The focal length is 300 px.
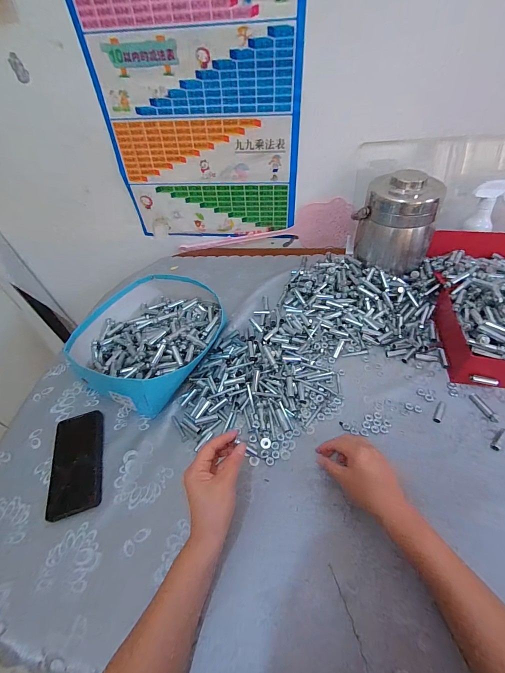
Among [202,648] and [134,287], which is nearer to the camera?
[202,648]

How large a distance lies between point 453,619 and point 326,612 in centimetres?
13.3

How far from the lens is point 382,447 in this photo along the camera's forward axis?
46.4 cm

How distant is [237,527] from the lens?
0.414 metres

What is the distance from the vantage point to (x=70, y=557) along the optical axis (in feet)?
1.318

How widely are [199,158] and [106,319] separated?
1.514ft

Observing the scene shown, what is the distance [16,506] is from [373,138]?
1.045 metres

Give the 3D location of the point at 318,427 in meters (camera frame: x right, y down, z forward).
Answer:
(0.112, 0.154, 0.498)

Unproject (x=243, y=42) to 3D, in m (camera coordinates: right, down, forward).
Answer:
(-0.017, -0.581, 0.584)

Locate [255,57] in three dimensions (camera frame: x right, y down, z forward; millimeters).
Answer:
(7, -565, 598)

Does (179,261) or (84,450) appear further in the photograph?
(179,261)

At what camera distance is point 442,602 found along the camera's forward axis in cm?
31.1

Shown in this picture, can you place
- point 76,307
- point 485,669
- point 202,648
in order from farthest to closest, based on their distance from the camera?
point 76,307, point 202,648, point 485,669

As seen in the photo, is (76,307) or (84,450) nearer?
(84,450)

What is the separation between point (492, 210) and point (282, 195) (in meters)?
0.490

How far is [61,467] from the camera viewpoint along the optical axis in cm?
48.7

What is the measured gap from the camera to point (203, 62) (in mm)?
616

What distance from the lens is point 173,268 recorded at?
85.3cm

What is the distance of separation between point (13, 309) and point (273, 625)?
1265 millimetres

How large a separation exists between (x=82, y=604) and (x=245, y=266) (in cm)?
73.5

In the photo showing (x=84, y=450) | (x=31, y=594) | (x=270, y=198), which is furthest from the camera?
(x=270, y=198)

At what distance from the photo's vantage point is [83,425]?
1.738 ft

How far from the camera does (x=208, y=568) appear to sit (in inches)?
12.89
